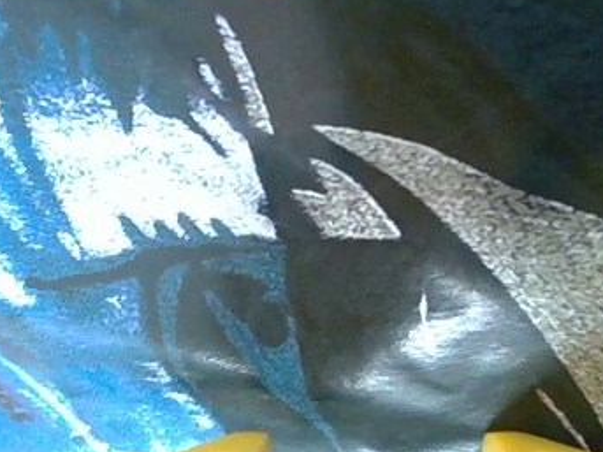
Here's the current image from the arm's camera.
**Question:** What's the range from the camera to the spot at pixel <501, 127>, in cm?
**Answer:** About 6.4 cm.

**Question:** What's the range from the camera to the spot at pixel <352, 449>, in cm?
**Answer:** About 10.1 cm.

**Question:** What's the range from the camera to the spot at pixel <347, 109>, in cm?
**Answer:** About 6.9 cm.

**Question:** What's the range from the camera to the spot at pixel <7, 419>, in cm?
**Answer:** About 13.1 cm.

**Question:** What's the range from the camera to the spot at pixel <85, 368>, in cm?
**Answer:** About 11.3 cm.

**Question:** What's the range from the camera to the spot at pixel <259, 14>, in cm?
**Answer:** About 6.6 cm.

